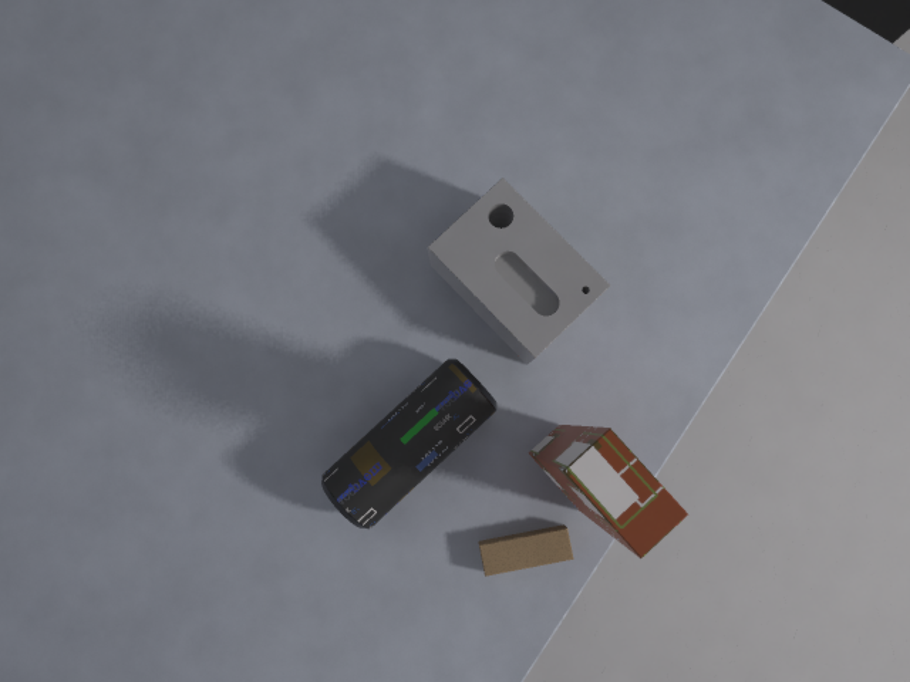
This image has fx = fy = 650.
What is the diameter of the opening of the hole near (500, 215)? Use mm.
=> Approx. 19mm
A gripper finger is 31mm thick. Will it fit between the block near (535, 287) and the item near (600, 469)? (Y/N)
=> Y
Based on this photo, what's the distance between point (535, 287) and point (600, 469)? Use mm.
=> Approx. 175mm
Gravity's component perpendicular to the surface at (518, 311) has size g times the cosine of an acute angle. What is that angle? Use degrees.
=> Approx. 0 degrees
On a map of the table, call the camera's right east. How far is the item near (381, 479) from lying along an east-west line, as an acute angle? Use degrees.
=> Approx. 43 degrees
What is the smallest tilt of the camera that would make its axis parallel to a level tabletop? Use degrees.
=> Approx. 83 degrees
